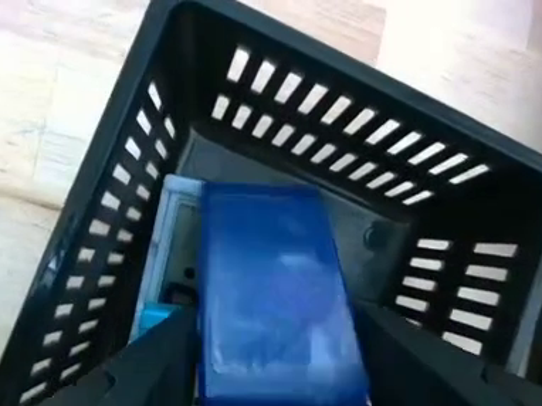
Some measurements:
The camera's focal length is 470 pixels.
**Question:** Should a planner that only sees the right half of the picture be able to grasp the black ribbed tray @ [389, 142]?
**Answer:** yes

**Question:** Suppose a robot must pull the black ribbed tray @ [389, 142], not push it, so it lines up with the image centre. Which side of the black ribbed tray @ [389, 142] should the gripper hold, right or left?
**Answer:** left

